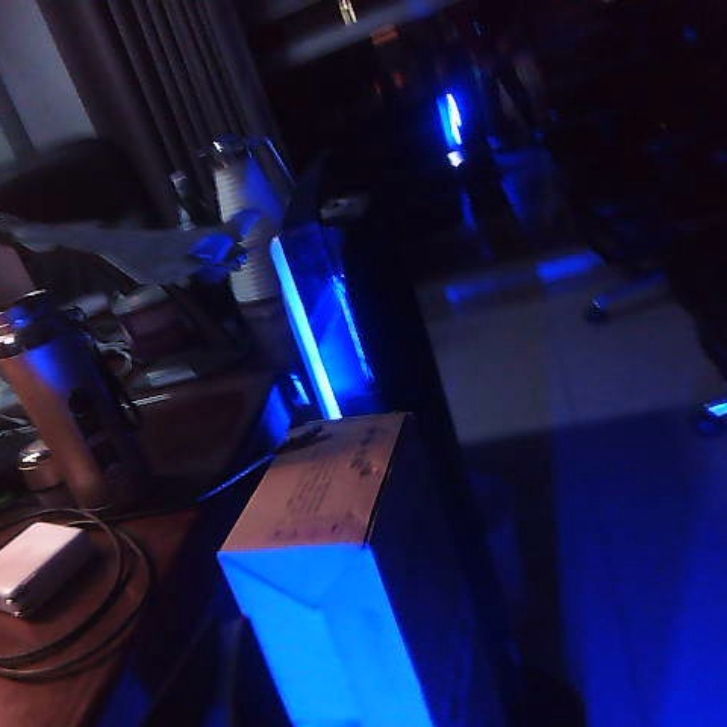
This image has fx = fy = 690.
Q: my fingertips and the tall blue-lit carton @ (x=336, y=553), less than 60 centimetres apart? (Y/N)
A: Y
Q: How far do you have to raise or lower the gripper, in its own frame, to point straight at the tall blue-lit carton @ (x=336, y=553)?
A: down: 25.8 centimetres
